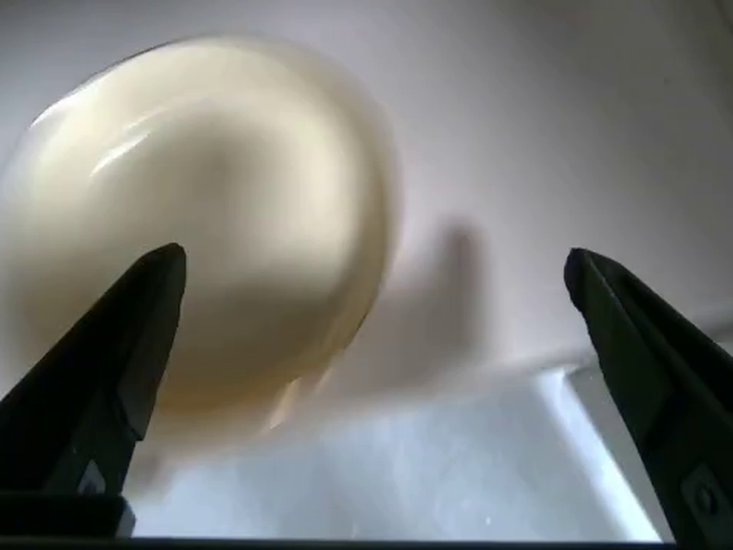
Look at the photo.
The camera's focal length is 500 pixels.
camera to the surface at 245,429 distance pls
About 19.5 cm from the camera.

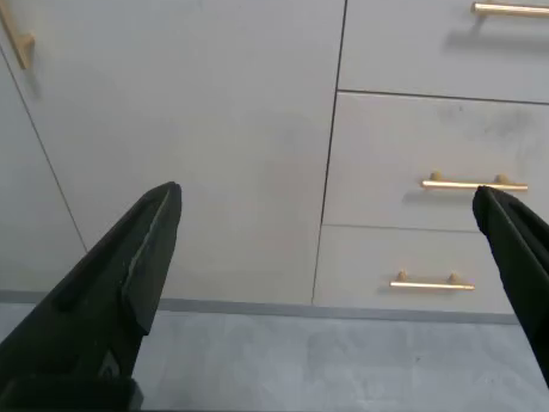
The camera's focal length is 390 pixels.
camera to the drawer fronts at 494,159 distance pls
About 57.6 cm from the camera.

